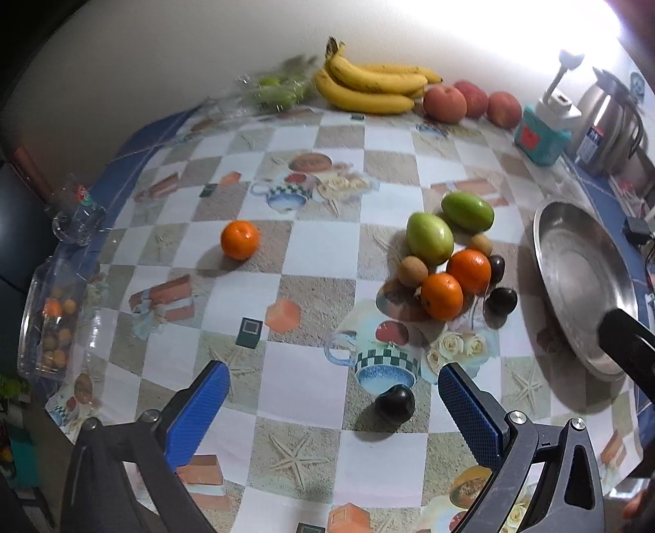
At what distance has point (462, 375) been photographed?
3.55 inches

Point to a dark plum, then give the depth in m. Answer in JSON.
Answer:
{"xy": [395, 403], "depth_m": 0.153}

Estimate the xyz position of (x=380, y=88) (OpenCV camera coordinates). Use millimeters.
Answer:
(75, -310, 294)

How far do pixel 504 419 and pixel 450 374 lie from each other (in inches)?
1.39

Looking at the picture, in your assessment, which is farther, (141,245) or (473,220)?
(141,245)

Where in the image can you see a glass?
[78, 213]

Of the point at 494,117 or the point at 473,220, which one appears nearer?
the point at 473,220

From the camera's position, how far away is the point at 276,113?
34.9cm

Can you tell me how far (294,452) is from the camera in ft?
0.523

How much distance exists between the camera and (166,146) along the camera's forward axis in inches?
13.80

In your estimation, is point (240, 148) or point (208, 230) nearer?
point (208, 230)

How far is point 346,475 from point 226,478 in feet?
0.321

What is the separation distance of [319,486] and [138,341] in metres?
0.222

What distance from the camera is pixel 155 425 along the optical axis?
57mm

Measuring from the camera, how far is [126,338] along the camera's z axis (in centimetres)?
20.4

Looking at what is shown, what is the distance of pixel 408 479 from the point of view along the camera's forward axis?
0.143 meters

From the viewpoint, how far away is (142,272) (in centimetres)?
23.7

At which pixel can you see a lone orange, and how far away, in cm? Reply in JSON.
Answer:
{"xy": [240, 240], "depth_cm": 20.9}

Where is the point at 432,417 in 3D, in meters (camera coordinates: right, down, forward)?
(0.077, 0.099, 0.164)

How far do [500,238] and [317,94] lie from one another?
1.315ft
